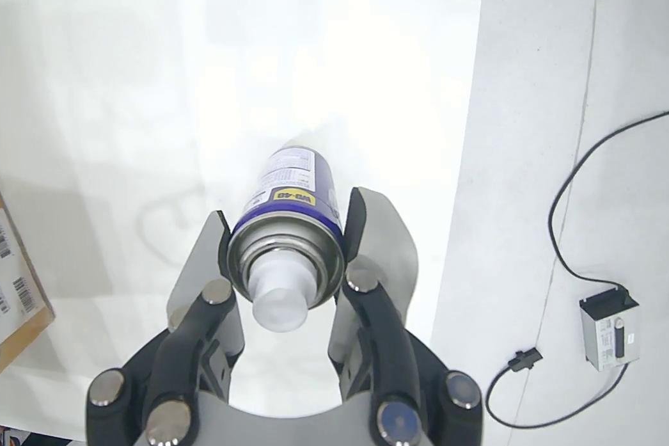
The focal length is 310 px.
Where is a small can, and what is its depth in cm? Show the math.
Position in the image: (291, 210)
Endpoints: (240, 217), (341, 232)
Apparent size = sqrt((341 - 240)^2 + (232 - 217)^2) = 102 px
Real size ≈ 3.4 cm
Distance = focal length * real size / apparent size = 310 * 3.4 / 102 = 10.3 cm
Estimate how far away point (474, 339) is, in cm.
90.9
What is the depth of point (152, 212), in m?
0.234
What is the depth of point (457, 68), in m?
0.173
